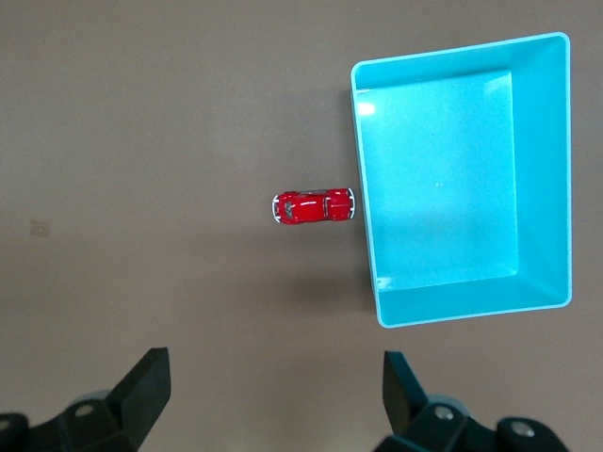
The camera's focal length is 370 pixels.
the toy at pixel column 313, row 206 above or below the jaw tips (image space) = above
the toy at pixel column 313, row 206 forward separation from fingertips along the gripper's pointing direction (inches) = 13.4
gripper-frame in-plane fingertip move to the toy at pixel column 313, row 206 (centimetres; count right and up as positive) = (+2.7, +4.9)
